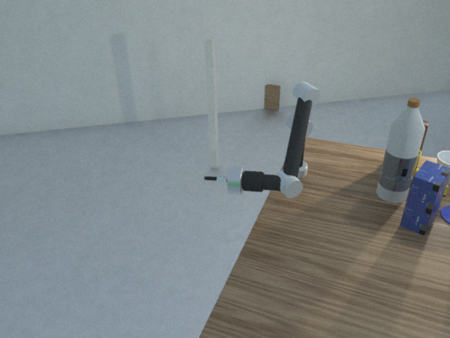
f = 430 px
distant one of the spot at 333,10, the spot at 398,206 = the spot at 333,10
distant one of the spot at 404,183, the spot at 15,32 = the spot at 15,32
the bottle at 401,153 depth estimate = 119 cm
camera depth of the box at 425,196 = 111 cm
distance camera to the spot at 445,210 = 124 cm
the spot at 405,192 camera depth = 127 cm
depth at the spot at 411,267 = 107 cm
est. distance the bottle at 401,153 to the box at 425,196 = 14 cm
